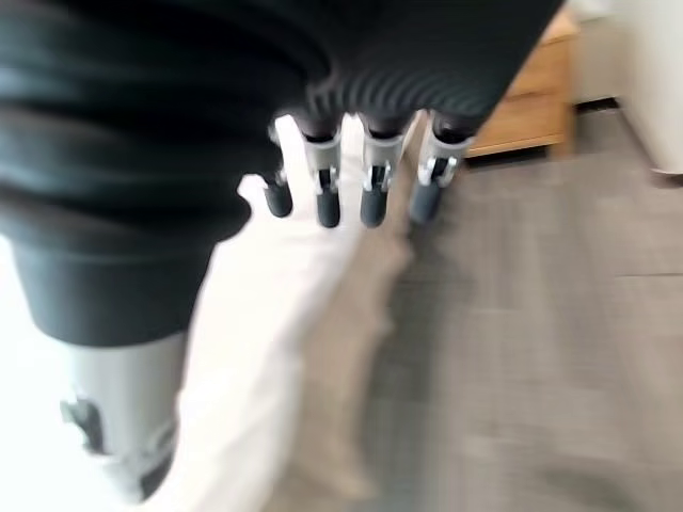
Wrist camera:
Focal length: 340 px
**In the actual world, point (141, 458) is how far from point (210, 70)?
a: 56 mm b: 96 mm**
b: 96 mm

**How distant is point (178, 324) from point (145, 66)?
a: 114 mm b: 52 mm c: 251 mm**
b: 52 mm

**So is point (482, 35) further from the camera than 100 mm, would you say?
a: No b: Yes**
a: No

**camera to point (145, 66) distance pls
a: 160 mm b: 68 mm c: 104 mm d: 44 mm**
d: 44 mm

